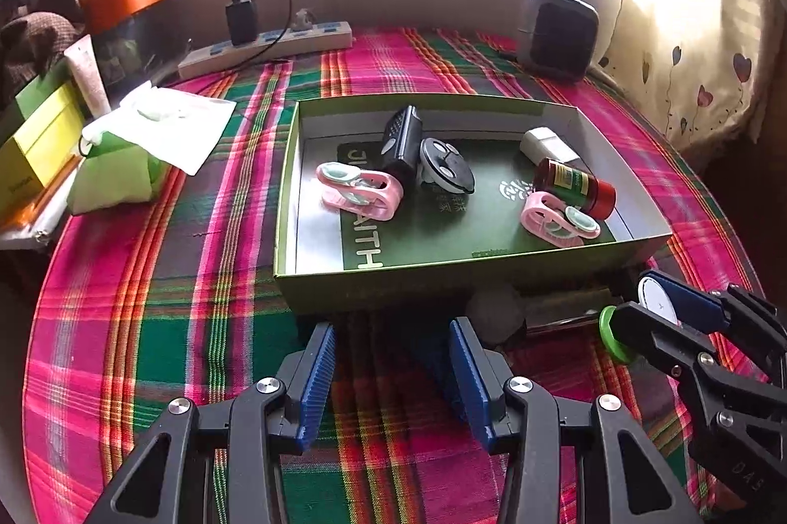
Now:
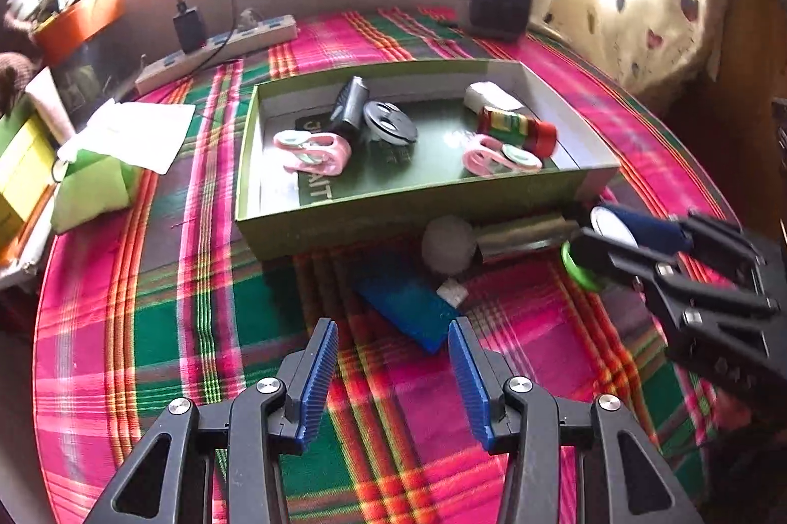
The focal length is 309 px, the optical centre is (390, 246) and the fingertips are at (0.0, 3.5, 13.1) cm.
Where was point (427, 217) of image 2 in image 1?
[476, 281]
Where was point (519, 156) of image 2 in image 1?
[581, 220]
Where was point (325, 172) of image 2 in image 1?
[372, 216]
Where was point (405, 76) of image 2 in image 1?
[463, 111]
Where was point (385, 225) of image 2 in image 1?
[433, 287]
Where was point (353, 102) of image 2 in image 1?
[408, 136]
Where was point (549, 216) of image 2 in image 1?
[597, 289]
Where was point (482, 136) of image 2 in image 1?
[543, 193]
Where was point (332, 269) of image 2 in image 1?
[368, 325]
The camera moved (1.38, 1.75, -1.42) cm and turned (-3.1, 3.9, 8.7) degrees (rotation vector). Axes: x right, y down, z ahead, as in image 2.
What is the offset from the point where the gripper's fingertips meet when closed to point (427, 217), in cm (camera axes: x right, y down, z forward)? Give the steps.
Same point in image 1: (476, 281)
Lens distortion: small
Without the rotation = (476, 281) rotated by (3.1, -3.9, -8.7) degrees = (456, 252)
Disparity in y = 252 - 217 = 35 px
Pixels from centre = 252 - 246 = 6 px
Depth = (focal length · move down - pixels from centre · move ahead) / disparity = (309 · 1.75 - 6 · (-1.42)) / 35 = (540.75 - (-8.52)) / 35 = 549.27 / 35 = 15.7 cm
Right of the camera = (x - centre x) · depth / focal length = (427 - 390) · 15.7 / 309 = 1.9 cm
Down from the camera = (y - centre y) · depth / focal length = (217 - 246) · 15.7 / 309 = -1.5 cm
Offset = (right, down, depth) - fingertips = (1.9, -1.5, 15.7) - (0.0, 3.5, 13.1) = (1.9, -5.0, 2.6) cm
Would closing now pinch that exact spot? no
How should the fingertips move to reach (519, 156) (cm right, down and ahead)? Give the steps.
Same point in image 1: (581, 220)
Lens distortion: too large to triangulate
Estimated depth ≈ 17.8 cm
Right of the camera ≈ 8.1 cm
Down from the camera ≈ -5.7 cm
Offset = (right, down, depth) - fingertips = (8.1, -5.7, 17.8) - (0.0, 3.5, 13.1) = (8.1, -9.2, 4.7) cm
Would closing now pinch that exact spot? no
